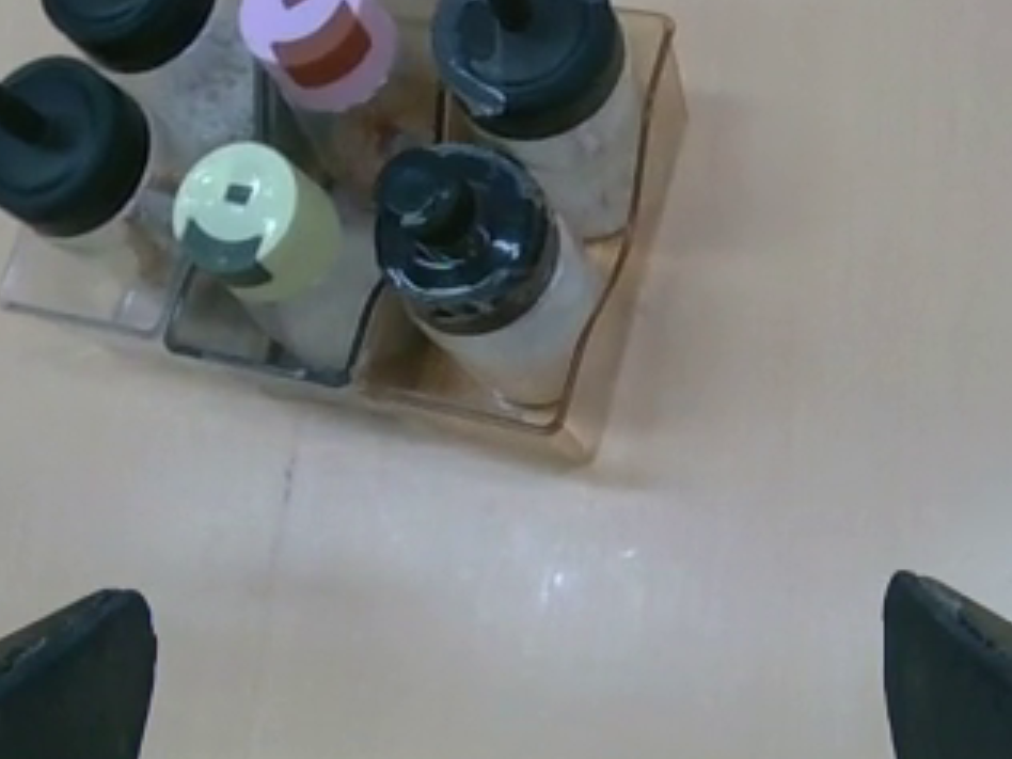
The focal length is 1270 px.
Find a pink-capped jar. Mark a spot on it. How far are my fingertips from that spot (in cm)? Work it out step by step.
Where the fingertips would meet: pixel (512, 615), depth ≈ 14.9 cm
Pink-capped jar: pixel (353, 88), depth ≈ 44.5 cm
Ahead = object depth − fingertip depth = 44.5 − 14.9 = 29.6 cm
Right of the fingertips ≈ -6.6 cm
Down from the fingertips ≈ -14.7 cm
Total distance = √(ahead² + right² + down²) = √(29.6² + (-6.6)² + (-14.7)²) = 33.7 cm
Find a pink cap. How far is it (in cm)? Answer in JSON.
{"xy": [318, 33], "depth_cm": 42.9}
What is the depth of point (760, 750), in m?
0.443
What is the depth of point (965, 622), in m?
0.122
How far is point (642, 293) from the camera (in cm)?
49.5
